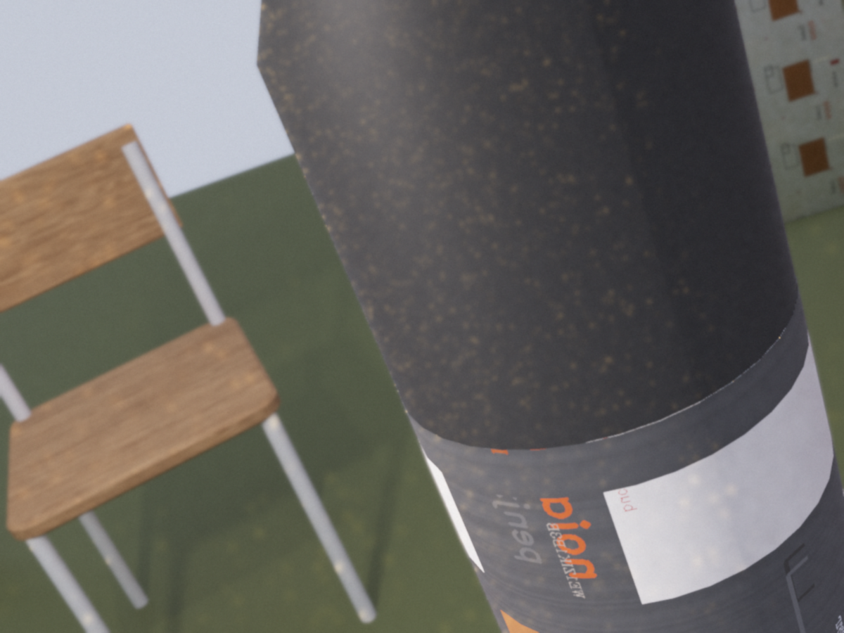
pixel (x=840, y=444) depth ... 1.74 m.
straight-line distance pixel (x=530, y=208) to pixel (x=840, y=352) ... 1.95 m.
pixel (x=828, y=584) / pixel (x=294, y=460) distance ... 1.45 m.
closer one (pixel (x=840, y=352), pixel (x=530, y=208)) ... Pixel (x=530, y=208).
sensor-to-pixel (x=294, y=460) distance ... 1.63 m.
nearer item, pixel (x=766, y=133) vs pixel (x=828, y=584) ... Pixel (x=828, y=584).
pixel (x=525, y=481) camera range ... 0.20 m.
